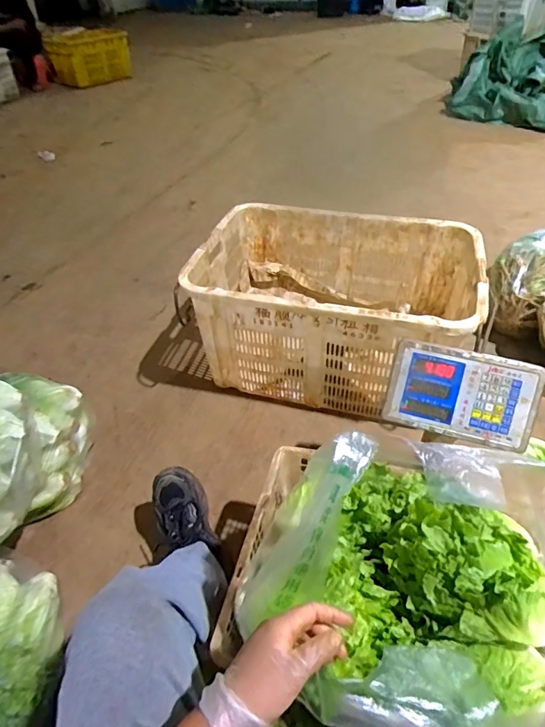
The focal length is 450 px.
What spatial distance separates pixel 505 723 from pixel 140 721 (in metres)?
0.398

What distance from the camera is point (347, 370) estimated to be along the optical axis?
1.073 m

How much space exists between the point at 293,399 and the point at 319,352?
20.2 cm

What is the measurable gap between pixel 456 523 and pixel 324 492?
222mm

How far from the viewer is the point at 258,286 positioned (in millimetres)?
1418

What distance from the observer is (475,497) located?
0.580 meters

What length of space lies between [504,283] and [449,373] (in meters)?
0.703

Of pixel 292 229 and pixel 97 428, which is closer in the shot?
pixel 97 428

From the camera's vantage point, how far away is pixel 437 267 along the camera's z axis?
4.126ft

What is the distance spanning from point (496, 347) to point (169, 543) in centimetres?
110.8

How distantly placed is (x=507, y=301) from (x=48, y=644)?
52.94 inches

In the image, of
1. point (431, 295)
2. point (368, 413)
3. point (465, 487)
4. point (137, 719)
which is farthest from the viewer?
point (431, 295)

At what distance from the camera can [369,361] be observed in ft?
3.416

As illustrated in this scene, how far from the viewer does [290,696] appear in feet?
1.197

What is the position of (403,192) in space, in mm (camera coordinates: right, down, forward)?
(657, -859, 2254)

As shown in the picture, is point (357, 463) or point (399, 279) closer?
point (357, 463)

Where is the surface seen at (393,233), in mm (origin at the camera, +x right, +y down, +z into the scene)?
(331, -355, 1225)

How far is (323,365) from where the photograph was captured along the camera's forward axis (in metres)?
1.079

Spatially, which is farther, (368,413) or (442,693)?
(368,413)

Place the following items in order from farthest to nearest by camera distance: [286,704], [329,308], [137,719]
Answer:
1. [329,308]
2. [137,719]
3. [286,704]

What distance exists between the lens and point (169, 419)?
1.205 meters

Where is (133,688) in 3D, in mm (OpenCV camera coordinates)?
(-129, 300, 415)

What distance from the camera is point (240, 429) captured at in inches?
46.33
